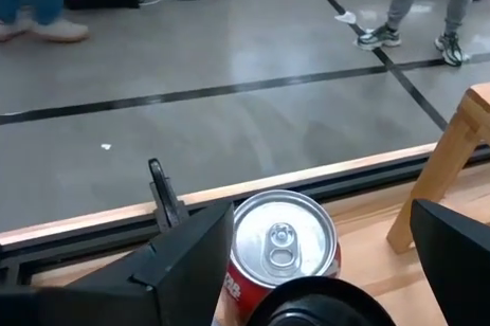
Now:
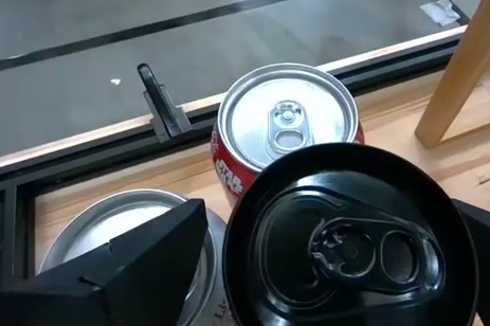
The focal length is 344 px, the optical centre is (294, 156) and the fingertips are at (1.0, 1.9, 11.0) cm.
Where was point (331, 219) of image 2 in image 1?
out of view
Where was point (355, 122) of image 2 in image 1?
[334, 244]
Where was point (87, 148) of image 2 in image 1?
[91, 232]
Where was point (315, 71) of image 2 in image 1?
[306, 198]
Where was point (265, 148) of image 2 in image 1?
[261, 262]
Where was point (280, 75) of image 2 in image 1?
[278, 199]
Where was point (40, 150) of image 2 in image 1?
[45, 229]
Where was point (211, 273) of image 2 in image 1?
out of view
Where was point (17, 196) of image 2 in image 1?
[18, 273]
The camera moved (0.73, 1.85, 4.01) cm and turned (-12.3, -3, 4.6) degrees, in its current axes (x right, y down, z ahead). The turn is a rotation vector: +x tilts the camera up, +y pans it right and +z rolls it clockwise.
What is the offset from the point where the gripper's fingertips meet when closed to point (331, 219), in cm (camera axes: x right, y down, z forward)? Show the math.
Match in image 1: out of view, so can't triangulate
Estimated depth: about 8.3 cm
Right of the camera = (x - centre x) * depth / focal length = (331 - 294) * 8.3 / 344 = 0.9 cm
Down from the camera = (y - centre y) * depth / focal length = (219 - 156) * 8.3 / 344 = 1.5 cm
Offset = (right, down, depth) - fingertips = (0.9, 1.5, 8.3) - (1.0, 1.9, 11.0) = (-0.1, -0.4, -2.7) cm
Between the fingers? maybe
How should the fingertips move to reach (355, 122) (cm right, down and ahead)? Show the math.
Match in image 1: (334, 244)
Lens distortion: small
Without the rotation = (334, 244) rotated by (12.3, 3, -4.6) degrees = (355, 165)
Disparity in y = 165 - 122 = 43 px
Pixels from centre = 165 - 156 = 9 px
Depth = (focal length * move down - pixels from centre * move ahead) / disparity = (344 * 1.85 - 9 * 4.01) / 43 = (636.4 - 36.09) / 43 = 600.31 / 43 = 14.0 cm
Right of the camera = (x - centre x) * depth / focal length = (355 - 294) * 14.0 / 344 = 2.5 cm
Down from the camera = (y - centre y) * depth / focal length = (122 - 156) * 14.0 / 344 = -1.4 cm
Offset = (right, down, depth) - fingertips = (2.5, -1.4, 14.0) - (1.0, 1.9, 11.0) = (1.5, -3.3, 3.0) cm
Between the fingers? no
